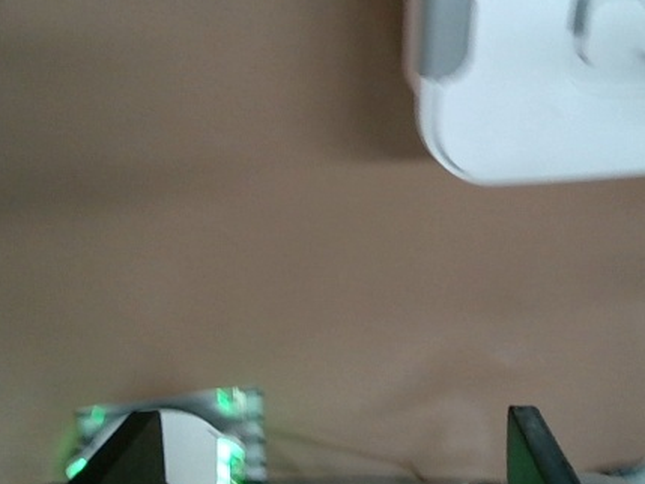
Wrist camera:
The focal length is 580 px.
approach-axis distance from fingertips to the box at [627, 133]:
0.321 metres
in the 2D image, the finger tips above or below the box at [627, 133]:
below
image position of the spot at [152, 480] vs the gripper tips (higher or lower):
lower
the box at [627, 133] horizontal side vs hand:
right
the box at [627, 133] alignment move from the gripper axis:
right: 0.216 metres, up: 0.089 metres
